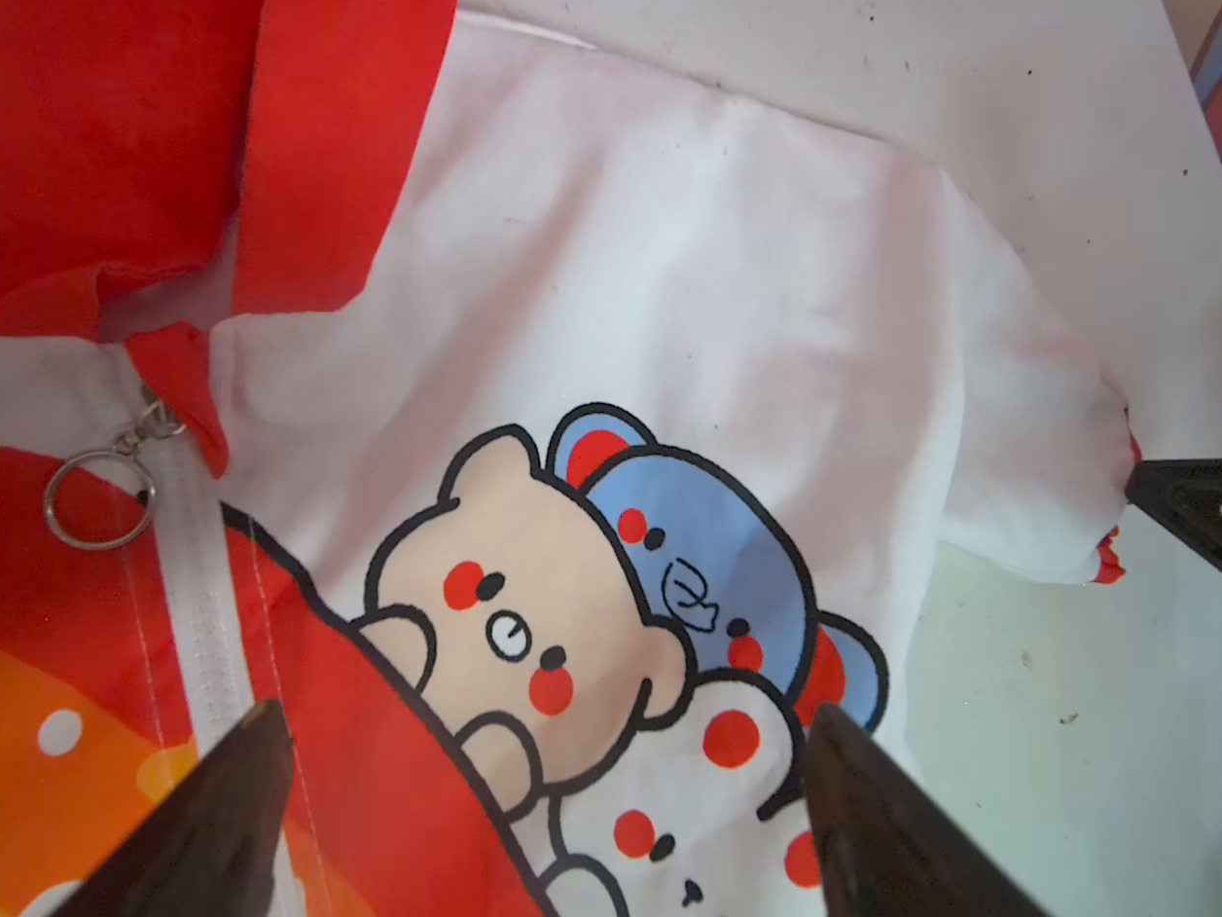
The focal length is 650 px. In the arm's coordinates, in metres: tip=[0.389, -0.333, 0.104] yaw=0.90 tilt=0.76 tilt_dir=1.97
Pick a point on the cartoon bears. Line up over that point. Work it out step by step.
Cartoon bears: at (508, 605)
Going straight down, the gripper lands at: (404, 637)
Offset right in the image ~ 0.029 m
Offset up in the image ~ 0.005 m
Image right, in the arm's axes = (cos(yaw), sin(yaw)) = (cos(0.90), sin(0.90)) = (0.622, 0.783)
Image up, in the arm's axes = (-sin(yaw), cos(yaw)) = (-0.783, 0.622)
Move = offset right * image right + offset up * image up = 0.029 * (0.622, 0.783) + 0.005 * (-0.783, 0.622) = (0.014, 0.026) m
Goal = tip + move = (0.389, -0.333) + (0.014, 0.026) = (0.403, -0.307) m
Length of the move = sqrt(0.014**2 + 0.026**2) = 0.030 m
Lined up already (within 0.02 m)? 0.030 >= 0.02, so no
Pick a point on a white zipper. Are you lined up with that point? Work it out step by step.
White zipper: at (196, 605)
Going straight down, the gripper lands at: (404, 637)
Offset right in the image ~ -0.048 m
Offset up in the image ~ 0.010 m
Image right, in the arm's axes = (cos(yaw), sin(yaw)) = (cos(0.90), sin(0.90)) = (0.622, 0.783)
Image up, in the arm's axes = (-sin(yaw), cos(yaw)) = (-0.783, 0.622)
Move = offset right * image right + offset up * image up = -0.048 * (0.622, 0.783) + 0.010 * (-0.783, 0.622) = (-0.038, -0.031) m
Goal = tip + move = (0.389, -0.333) + (-0.038, -0.031) = (0.351, -0.364) m
Length of the move = sqrt((-0.038)**2 + (-0.031)**2) = 0.049 m
Lined up (within 0.02 m)? 0.049 >= 0.02, so no
